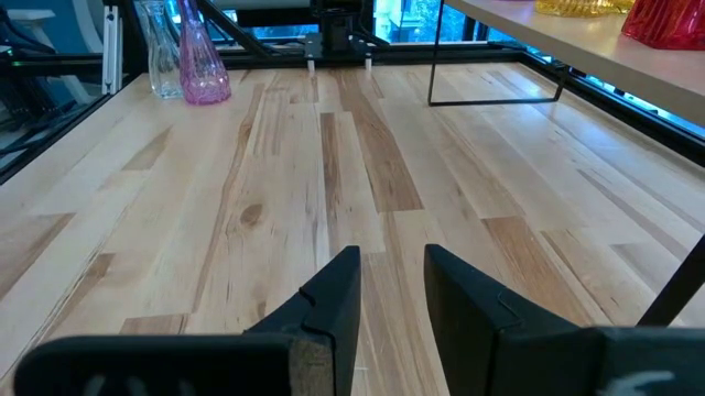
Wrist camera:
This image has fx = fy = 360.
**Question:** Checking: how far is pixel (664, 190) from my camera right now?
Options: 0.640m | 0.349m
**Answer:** 0.349m

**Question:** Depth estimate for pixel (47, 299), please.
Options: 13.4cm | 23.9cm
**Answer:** 23.9cm

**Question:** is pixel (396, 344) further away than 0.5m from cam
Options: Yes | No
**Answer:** No

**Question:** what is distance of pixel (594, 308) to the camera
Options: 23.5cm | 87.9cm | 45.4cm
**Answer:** 23.5cm

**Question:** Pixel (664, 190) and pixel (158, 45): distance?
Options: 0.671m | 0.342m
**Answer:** 0.671m

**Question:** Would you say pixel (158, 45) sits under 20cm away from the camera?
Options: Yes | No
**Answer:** No

